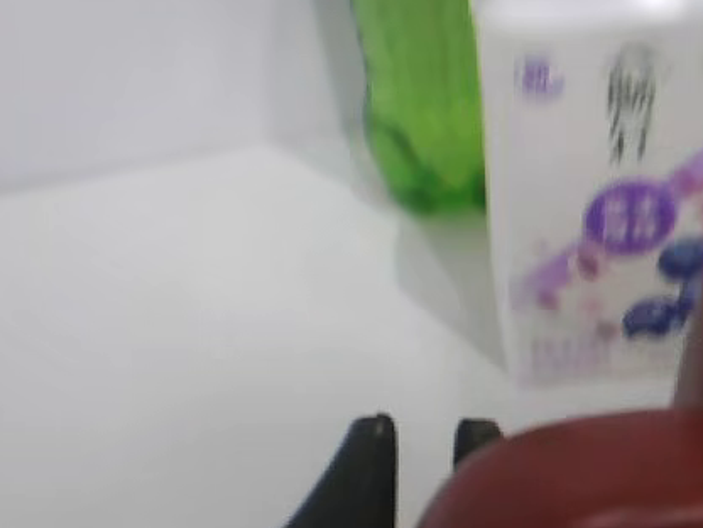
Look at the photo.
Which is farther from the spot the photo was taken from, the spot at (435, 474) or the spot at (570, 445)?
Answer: the spot at (435, 474)
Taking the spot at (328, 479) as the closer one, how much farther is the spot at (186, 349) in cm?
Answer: 14.1 cm
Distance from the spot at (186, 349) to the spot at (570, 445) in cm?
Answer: 17.8 cm
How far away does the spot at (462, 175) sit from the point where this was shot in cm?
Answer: 27.2 cm
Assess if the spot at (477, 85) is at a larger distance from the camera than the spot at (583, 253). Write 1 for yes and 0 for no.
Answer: 1
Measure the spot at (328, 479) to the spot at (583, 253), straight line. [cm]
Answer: 10.6 cm
